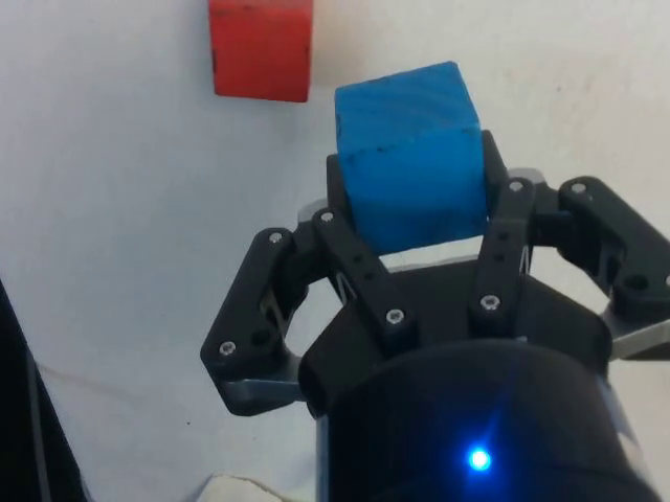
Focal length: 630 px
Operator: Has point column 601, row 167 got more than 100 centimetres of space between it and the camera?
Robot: no
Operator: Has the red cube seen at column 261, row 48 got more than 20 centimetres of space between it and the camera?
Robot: yes
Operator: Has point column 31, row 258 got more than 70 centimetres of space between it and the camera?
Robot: no
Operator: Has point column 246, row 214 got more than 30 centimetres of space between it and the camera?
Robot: yes
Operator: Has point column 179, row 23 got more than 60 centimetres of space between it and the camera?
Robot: no
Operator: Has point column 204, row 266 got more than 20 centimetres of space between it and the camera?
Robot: yes
